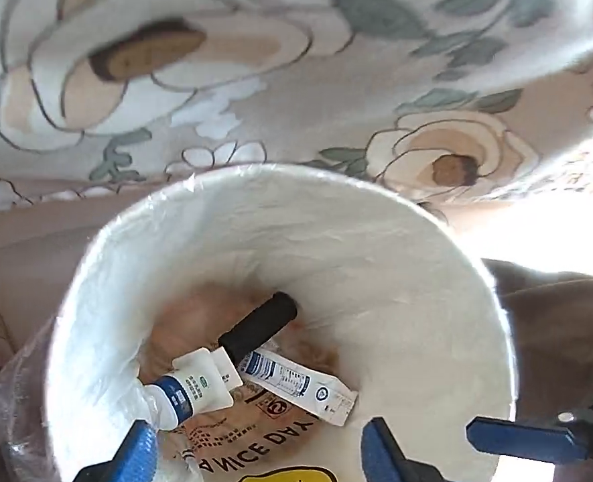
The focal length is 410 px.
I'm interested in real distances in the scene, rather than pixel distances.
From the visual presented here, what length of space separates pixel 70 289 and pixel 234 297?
288 millimetres

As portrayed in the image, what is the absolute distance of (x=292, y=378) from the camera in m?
0.365

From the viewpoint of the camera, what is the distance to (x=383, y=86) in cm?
12.3

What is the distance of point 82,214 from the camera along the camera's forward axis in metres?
0.428

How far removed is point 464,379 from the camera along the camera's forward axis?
0.242m

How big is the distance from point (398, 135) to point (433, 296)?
11.3cm

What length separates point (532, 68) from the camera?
0.103m

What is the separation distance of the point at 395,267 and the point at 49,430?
213mm

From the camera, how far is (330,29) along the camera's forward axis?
0.285ft

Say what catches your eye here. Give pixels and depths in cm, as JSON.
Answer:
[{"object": "white-and-blue bottle", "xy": [188, 392], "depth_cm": 33.2}, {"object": "black foam tube", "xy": [262, 324], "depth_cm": 41.3}, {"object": "white bin", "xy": [426, 257], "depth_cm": 23.2}, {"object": "floral cloth", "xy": [191, 35], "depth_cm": 8.4}, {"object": "white-and-blue carton", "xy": [299, 385], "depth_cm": 35.7}]

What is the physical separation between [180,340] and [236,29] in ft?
1.244

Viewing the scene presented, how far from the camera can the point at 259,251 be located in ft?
1.025

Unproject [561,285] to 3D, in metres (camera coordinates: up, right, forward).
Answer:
(-0.026, 0.224, 0.294)

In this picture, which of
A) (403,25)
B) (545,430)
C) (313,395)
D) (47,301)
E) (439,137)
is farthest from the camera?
(47,301)

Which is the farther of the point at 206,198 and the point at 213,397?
the point at 213,397

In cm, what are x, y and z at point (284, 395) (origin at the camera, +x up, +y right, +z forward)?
(-14.2, -1.0, 35.8)

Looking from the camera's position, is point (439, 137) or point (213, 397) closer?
point (439, 137)

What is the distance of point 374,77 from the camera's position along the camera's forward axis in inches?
4.56
